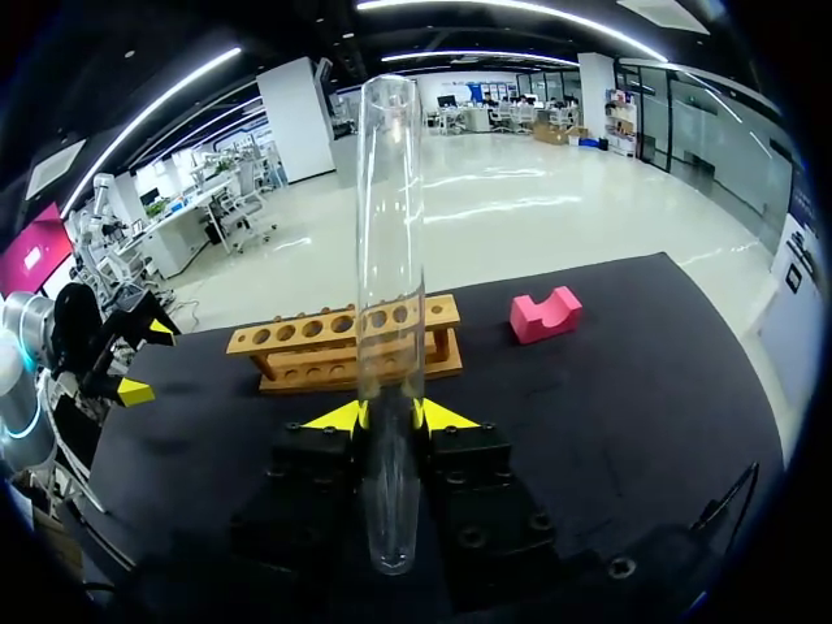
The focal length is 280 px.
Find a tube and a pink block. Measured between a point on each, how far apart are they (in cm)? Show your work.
Tube: at (391, 276), depth ≈ 8.2 cm
Pink block: at (536, 321), depth ≈ 27.0 cm
Offset across the image ≈ 15.2 cm
Depth offset = 27.0 − 8.2 = 18.8 cm
Total distance = √(offset across the image² + depth offset²) = √(15.2² + 18.8²) = 24.2 cm
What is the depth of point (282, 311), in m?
1.74
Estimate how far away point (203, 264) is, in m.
2.73
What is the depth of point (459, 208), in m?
2.54
